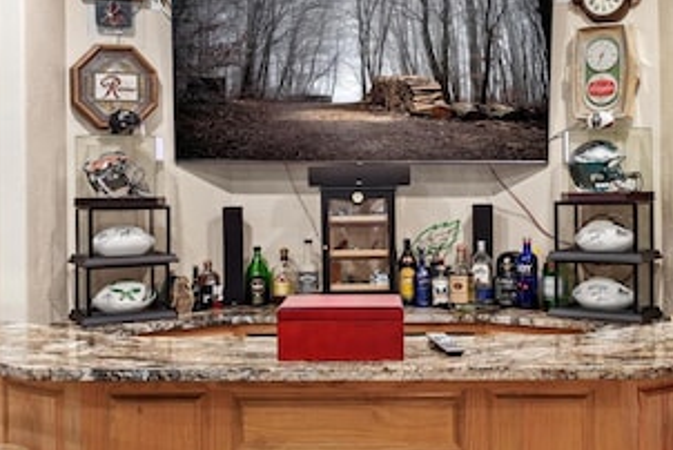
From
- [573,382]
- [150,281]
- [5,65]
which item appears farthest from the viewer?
[150,281]

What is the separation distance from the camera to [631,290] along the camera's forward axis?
378 cm

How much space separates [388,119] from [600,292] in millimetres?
1230

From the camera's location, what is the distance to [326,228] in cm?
400

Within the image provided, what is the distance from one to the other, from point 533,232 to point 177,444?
246cm

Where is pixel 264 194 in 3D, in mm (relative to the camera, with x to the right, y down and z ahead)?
(-360, -151, 4287)

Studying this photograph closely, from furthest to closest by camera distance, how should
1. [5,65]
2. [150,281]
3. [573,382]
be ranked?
[150,281] > [5,65] > [573,382]

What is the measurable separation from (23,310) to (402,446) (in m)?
1.95

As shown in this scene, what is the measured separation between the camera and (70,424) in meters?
2.23

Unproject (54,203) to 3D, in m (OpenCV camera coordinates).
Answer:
(-1.22, -0.09, 3.76)

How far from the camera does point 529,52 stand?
392 cm

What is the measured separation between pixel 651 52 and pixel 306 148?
1.61 m

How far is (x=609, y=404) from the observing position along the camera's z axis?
2119mm

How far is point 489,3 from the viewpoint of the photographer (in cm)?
387

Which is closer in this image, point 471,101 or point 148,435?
point 148,435

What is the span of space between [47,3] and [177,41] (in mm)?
588

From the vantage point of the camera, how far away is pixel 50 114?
3.71 meters

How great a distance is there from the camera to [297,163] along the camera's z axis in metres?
4.21

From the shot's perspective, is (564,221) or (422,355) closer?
(422,355)

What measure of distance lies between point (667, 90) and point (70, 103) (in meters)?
2.63

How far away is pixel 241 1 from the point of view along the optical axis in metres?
3.91

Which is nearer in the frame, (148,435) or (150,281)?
(148,435)

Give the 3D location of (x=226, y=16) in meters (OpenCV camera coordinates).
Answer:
(-0.51, -0.96, 3.93)
